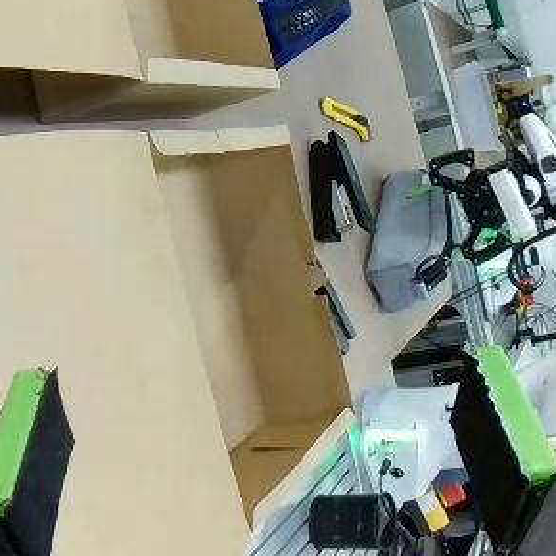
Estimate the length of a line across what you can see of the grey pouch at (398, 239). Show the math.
Real size ≈ 8.9 cm
Edge pixels: (374, 234), (442, 249)
Size in the image = √((442 − 374)² + (249 − 234)²) = 70 px
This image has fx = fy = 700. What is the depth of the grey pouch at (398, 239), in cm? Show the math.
Distance = focal length × real size / size in the image = 700 × 8.9 / 70 = 89.0 cm
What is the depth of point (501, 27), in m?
2.03
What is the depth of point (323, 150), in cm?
76.3
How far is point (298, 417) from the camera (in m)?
0.57
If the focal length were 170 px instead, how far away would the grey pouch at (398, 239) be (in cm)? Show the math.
Distance = focal length × real size / size in the image = 170 × 8.9 / 70 = 21.6 cm
